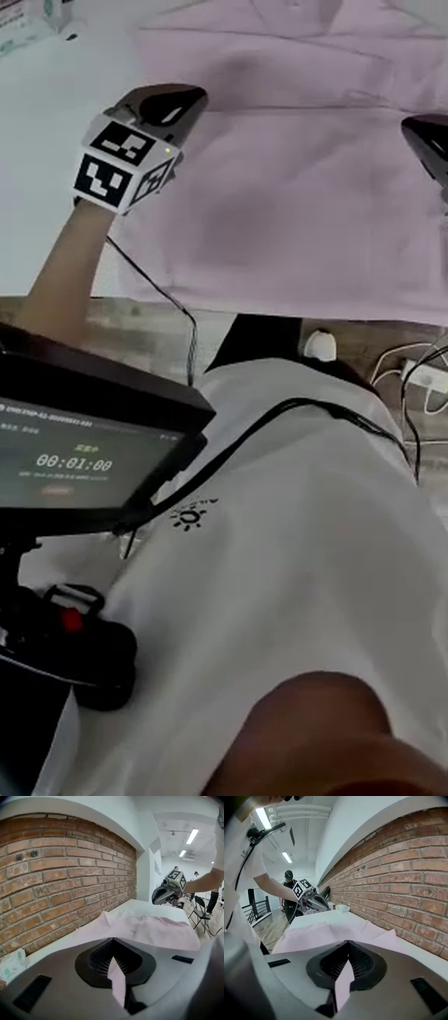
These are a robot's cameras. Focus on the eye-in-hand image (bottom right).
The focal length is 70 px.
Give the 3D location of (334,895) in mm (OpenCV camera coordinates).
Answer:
(-32, -246, 1259)

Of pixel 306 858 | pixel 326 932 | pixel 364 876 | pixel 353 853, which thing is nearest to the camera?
pixel 326 932

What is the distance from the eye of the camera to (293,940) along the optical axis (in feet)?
1.064

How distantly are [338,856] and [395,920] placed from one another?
0.835 meters

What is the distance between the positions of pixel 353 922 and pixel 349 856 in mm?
682

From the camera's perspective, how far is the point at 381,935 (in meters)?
0.269

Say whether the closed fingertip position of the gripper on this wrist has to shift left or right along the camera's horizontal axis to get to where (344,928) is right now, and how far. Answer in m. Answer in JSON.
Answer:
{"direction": "right", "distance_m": 0.042}

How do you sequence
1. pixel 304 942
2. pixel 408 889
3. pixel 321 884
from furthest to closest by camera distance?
pixel 321 884 > pixel 304 942 > pixel 408 889

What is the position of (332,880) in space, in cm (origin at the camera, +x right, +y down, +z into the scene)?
(-7.5, -54.5, 126.0)

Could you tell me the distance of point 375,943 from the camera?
235 millimetres

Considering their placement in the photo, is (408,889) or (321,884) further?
(321,884)

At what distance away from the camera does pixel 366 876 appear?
44.3cm

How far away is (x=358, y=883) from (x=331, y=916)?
1.309ft

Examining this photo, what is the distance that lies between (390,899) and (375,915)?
165 mm

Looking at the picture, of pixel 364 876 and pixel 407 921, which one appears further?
pixel 364 876

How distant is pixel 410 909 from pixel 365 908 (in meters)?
0.324

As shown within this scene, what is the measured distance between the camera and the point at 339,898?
3.380 ft

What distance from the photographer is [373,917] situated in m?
0.429

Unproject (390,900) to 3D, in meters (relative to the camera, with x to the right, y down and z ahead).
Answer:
(0.304, -0.043, 0.289)

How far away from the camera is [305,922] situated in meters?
0.580

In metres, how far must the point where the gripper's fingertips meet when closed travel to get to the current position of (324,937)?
0.257

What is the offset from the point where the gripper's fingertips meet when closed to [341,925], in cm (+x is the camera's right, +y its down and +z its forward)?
(2.0, 6.9, 35.0)

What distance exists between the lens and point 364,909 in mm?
516

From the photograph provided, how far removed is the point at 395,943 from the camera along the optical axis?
198 millimetres

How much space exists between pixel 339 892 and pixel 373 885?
25.69 inches

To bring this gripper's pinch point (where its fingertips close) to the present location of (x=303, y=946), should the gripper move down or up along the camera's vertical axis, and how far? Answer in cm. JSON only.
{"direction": "down", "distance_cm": 12.4}

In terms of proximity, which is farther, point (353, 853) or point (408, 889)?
point (353, 853)
